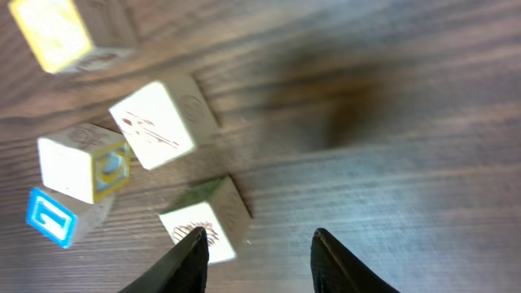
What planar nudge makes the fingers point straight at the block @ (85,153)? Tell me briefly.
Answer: 8.2 cm left and 1.6 cm up, then it's aligned.
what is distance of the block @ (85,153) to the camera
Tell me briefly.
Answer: That's 12.5 cm.
